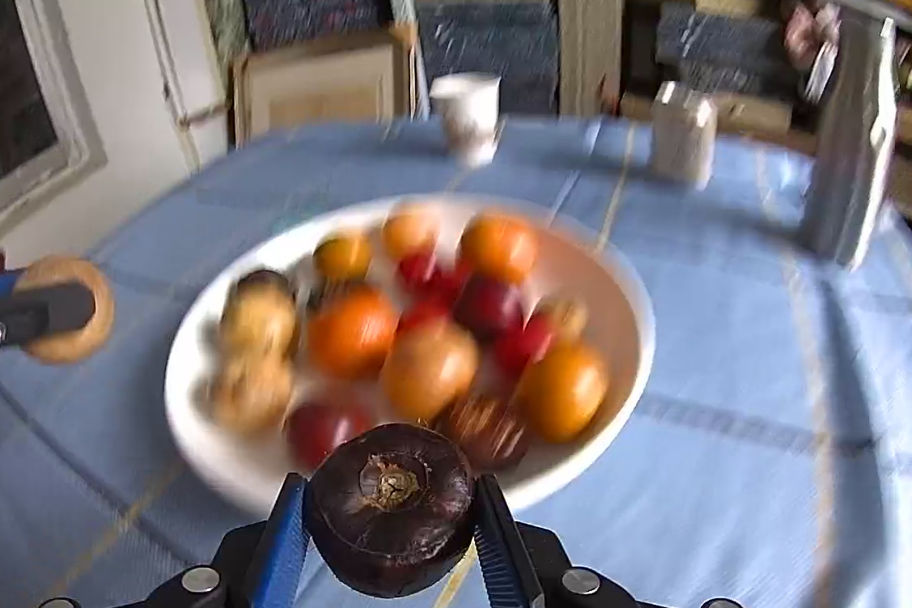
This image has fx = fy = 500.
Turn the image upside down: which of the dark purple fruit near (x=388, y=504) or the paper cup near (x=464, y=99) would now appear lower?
the paper cup

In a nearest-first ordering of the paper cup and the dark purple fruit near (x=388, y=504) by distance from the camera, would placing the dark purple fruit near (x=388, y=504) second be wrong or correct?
wrong

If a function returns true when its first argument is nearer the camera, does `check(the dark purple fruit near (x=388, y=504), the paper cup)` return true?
yes

